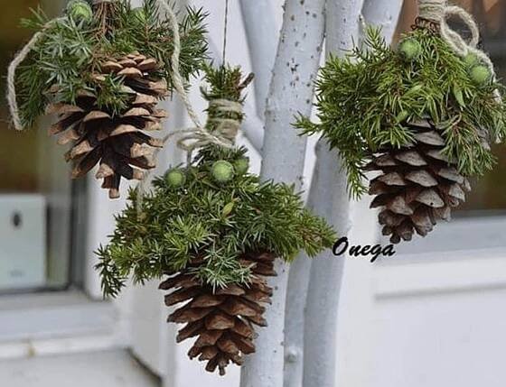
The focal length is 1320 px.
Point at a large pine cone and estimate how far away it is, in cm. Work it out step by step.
Position in the image: (111, 127)
Edges: (82, 176), (151, 59)
Size in pixels = √((151 - 82)² + (176 - 59)²) = 136 px
Actual size ≈ 6.8 cm
Distance from the camera = focal length × actual size / size in pixels = 1320 × 6.8 / 136 = 66.0 cm
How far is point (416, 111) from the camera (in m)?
0.668
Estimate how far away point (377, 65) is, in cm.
68.0
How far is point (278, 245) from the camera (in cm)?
71.0
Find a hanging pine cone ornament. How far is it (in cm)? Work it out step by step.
Position in the image: (212, 237)
Edges: (207, 370), (237, 69)
Size in pixels = √((237 - 207)² + (370 - 69)²) = 302 px
Actual size ≈ 16.1 cm
Distance from the camera = focal length × actual size / size in pixels = 1320 × 16.1 / 302 = 70.4 cm
